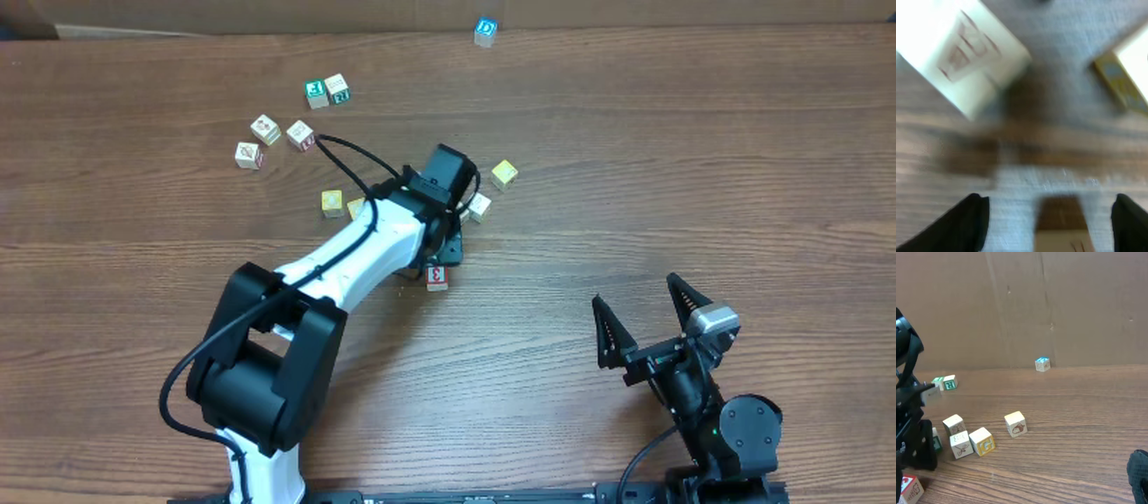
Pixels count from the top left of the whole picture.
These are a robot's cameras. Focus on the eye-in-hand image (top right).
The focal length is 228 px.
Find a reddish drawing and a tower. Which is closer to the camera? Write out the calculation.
Reddish drawing: pixel (968, 51), depth: about 6.9 cm
Tower: pixel (1060, 225), depth: about 11.7 cm
Comparison: 6.9 < 11.7
Answer: reddish drawing
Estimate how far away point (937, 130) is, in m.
0.105
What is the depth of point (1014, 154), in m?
0.108
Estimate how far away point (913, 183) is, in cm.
11.0
